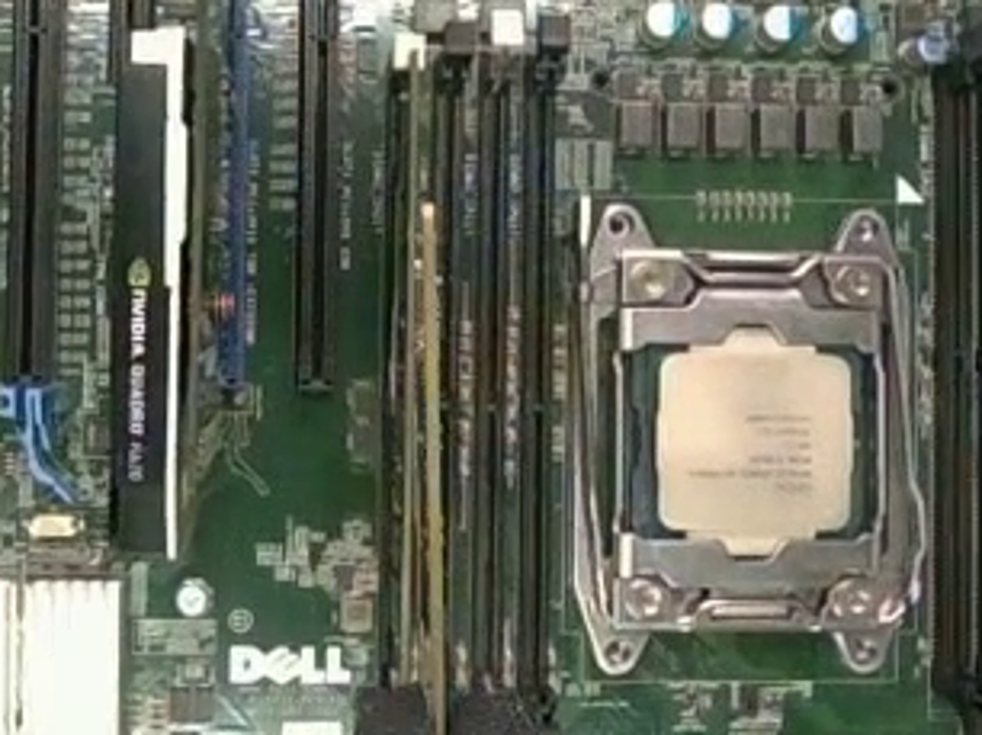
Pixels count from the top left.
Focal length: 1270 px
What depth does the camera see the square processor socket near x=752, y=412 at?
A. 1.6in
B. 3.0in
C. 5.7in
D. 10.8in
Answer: D
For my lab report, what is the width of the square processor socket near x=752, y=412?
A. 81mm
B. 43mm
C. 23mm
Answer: B
